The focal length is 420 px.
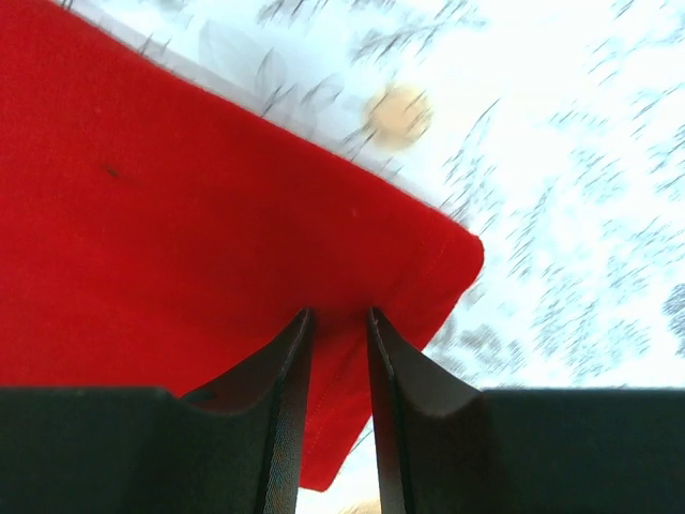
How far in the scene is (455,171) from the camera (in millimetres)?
139

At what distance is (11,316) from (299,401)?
0.102 m

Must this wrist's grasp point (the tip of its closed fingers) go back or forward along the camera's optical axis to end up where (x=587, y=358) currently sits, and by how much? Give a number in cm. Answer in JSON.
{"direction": "forward", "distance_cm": 3.8}

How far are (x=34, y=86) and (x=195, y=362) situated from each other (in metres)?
0.097

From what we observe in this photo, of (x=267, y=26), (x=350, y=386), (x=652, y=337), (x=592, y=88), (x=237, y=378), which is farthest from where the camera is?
(x=652, y=337)

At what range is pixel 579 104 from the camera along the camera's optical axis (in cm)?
13.6

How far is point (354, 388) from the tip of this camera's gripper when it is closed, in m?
0.036

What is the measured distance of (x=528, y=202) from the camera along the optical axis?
149 mm

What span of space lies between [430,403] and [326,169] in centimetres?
8.1

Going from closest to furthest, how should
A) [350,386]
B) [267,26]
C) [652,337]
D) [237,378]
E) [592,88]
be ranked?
1. [237,378]
2. [267,26]
3. [592,88]
4. [350,386]
5. [652,337]

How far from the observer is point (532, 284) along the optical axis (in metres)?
0.165

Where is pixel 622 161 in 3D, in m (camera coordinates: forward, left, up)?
(0.148, -0.099, 0.036)

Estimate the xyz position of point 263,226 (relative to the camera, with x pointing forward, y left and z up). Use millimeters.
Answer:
(134, 25, 11)

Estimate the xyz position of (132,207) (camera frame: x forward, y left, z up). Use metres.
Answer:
(0.126, 0.063, 0.016)

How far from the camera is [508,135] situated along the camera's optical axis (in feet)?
0.449

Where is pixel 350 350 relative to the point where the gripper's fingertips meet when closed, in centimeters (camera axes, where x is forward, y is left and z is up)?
(0.9, -0.4, -1.4)

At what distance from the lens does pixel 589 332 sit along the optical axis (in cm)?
18.1

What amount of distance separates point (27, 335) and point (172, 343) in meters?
0.046

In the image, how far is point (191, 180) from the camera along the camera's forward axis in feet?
0.411

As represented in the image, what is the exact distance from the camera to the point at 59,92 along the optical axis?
111 mm

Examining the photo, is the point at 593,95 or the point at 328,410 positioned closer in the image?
the point at 593,95

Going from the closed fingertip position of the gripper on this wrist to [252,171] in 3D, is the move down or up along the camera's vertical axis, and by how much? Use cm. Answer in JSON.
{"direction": "up", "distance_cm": 4.6}

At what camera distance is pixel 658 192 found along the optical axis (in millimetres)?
156

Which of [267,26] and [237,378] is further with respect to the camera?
[267,26]

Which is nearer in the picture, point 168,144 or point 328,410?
point 168,144

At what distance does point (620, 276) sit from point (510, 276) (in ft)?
0.165

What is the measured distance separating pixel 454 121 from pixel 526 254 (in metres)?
0.059
